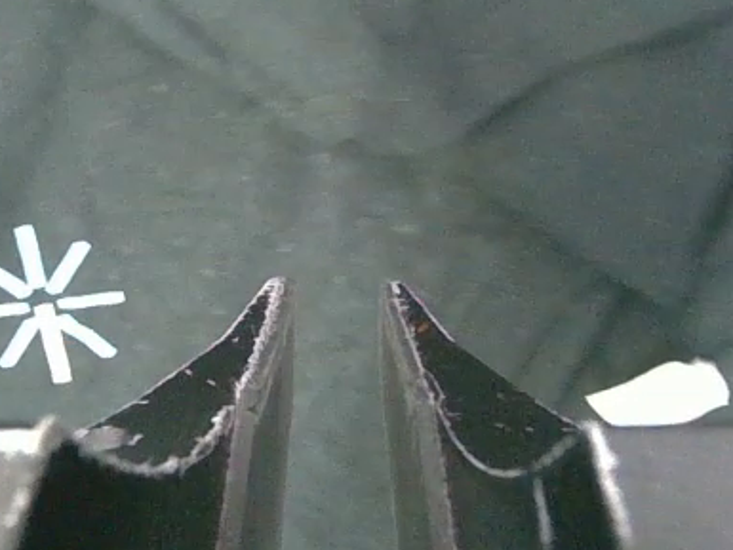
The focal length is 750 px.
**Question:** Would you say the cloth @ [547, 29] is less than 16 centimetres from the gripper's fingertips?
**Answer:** yes

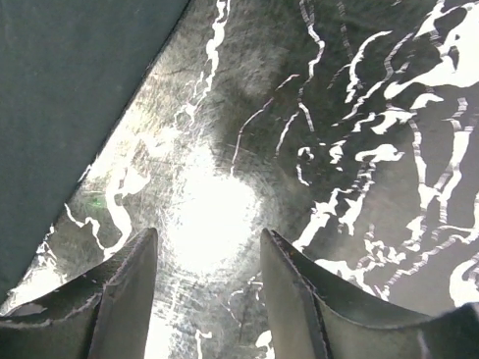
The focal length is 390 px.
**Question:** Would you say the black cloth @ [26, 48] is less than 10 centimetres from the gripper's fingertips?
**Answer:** no

